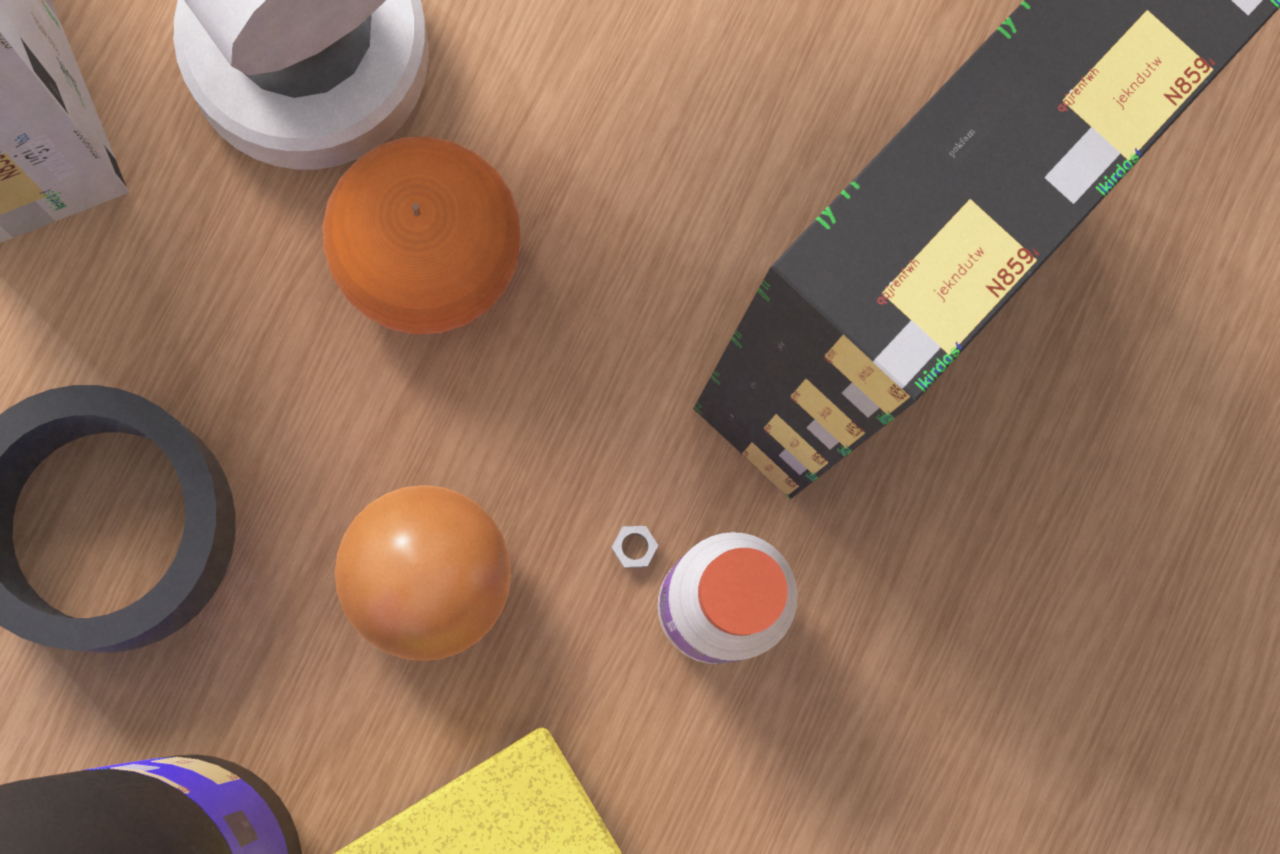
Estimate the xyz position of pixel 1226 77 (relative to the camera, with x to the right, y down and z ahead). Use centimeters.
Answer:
(24.8, -14.8, 82.1)

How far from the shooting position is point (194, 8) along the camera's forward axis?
2.099ft

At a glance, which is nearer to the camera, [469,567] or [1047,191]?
[1047,191]

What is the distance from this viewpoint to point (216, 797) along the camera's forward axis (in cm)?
64.1

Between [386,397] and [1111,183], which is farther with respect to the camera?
[386,397]

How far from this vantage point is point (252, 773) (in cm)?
75.6

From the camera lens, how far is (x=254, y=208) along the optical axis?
791 millimetres

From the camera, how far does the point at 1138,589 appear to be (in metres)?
0.788

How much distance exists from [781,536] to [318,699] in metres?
0.195

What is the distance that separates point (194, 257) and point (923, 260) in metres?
0.364

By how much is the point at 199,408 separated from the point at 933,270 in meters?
0.358

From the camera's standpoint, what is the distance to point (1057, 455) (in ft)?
2.605

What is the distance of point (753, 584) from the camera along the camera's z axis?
26.31 inches

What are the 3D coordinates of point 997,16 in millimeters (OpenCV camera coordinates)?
(151, -173, 819)

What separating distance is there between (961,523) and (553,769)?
19.6cm

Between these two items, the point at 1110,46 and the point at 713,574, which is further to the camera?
the point at 713,574

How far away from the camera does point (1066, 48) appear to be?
0.541 meters
